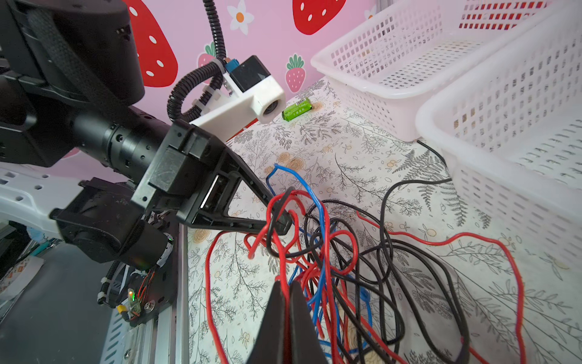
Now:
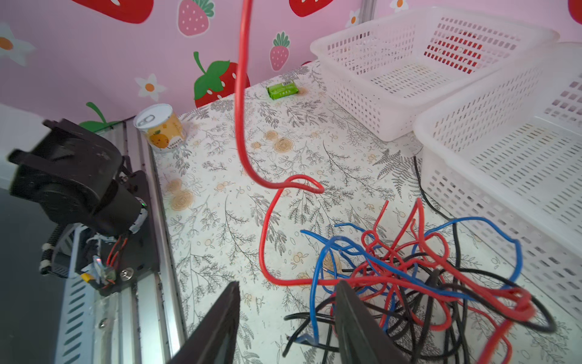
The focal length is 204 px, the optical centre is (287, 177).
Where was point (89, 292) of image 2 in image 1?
[124, 322]
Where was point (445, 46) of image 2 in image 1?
[486, 9]
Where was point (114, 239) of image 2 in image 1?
[145, 273]
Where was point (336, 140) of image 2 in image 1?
[349, 151]
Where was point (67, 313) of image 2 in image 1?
[108, 341]
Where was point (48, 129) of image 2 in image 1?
[82, 188]
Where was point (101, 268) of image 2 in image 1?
[130, 301]
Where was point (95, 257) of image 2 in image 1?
[129, 290]
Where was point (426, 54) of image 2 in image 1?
[461, 26]
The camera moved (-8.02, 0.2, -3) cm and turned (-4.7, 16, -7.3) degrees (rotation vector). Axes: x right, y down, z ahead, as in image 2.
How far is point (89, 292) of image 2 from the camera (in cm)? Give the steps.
In image 1: (124, 322)
Lens distortion: small, but non-square pixels can throw off triangulation
Depth ≈ 26.4 cm
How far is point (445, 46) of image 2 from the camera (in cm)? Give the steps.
In image 1: (486, 9)
Lens distortion: small, but non-square pixels can throw off triangulation
Depth ≈ 47.2 cm
